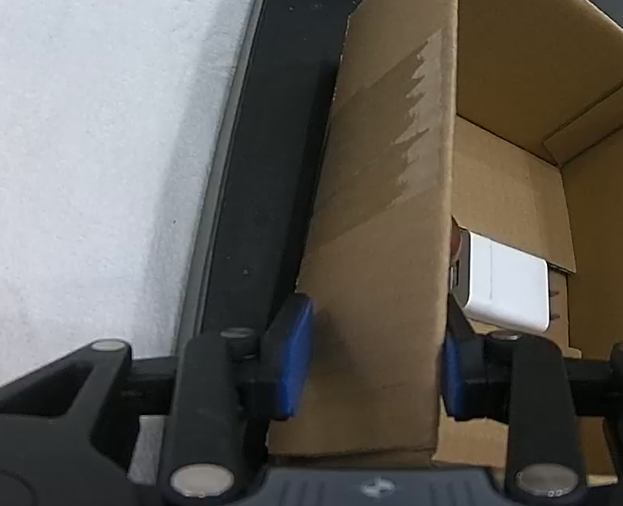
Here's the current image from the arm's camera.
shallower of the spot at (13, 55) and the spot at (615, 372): spot at (615, 372)
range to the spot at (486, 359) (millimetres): 109
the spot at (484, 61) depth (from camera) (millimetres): 258
